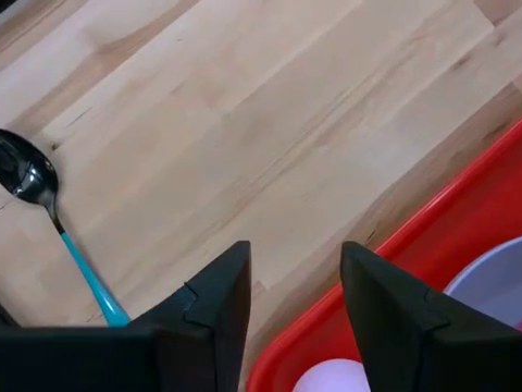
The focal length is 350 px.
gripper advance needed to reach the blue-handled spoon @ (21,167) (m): 0.165
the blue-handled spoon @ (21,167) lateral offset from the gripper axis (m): left 0.202
